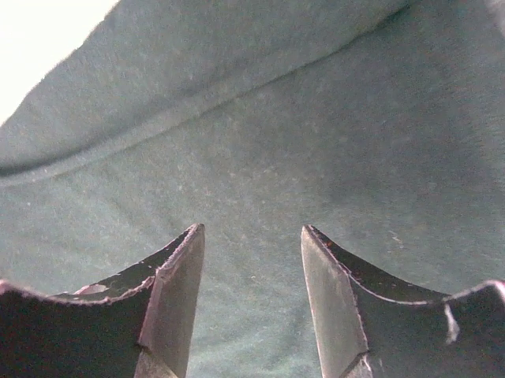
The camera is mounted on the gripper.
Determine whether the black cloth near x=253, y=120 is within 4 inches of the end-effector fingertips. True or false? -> true
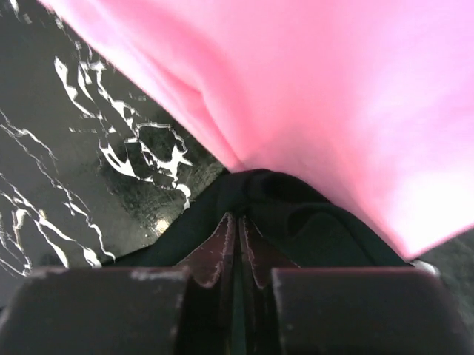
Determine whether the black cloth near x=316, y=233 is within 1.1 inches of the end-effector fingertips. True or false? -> false
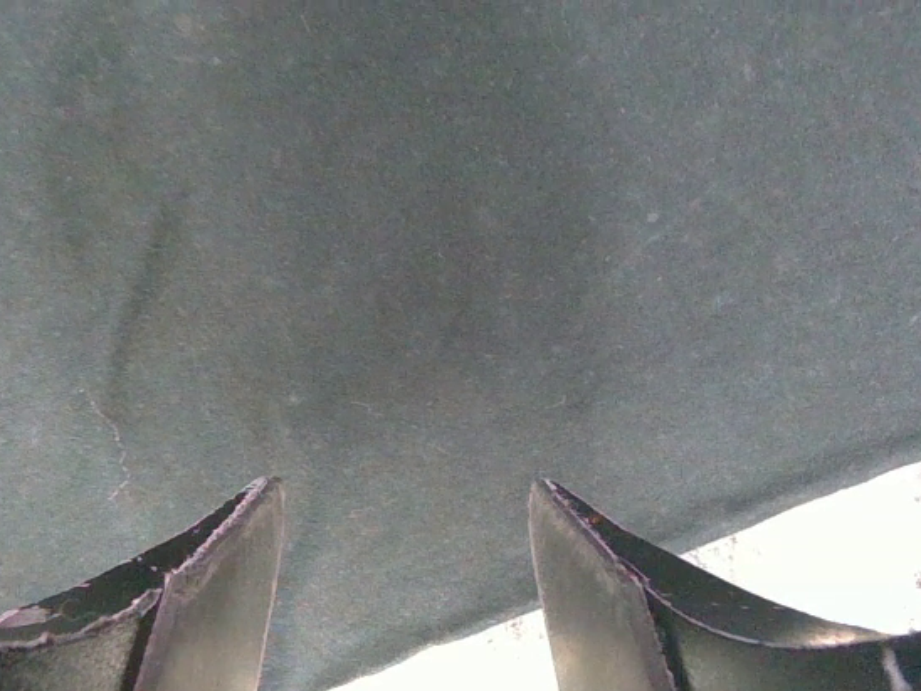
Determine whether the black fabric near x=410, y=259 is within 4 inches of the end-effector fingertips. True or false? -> true
